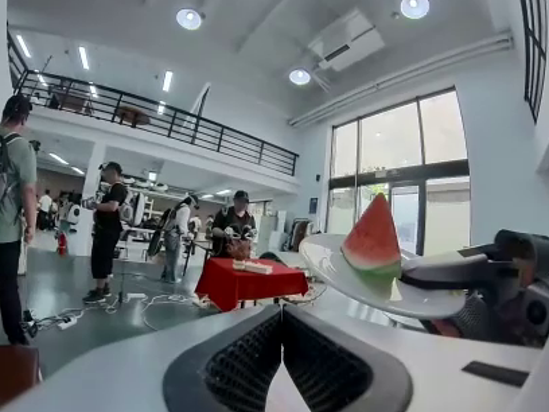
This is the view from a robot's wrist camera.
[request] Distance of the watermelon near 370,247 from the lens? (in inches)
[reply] about 6.5 inches
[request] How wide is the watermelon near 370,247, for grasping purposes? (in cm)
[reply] about 4.3 centimeters
